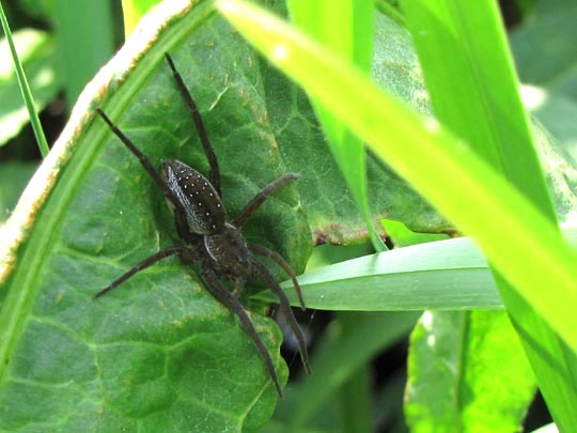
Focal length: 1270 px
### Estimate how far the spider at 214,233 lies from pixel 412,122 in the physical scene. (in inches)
It comes to 3.1 inches.

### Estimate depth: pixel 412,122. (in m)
About 0.104 meters.

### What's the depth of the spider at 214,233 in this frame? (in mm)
It's roughly 180 millimeters from the lens.

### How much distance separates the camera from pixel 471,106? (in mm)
Maybe 130 millimeters.

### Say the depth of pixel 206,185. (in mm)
166 millimeters.

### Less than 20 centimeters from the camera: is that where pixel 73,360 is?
yes

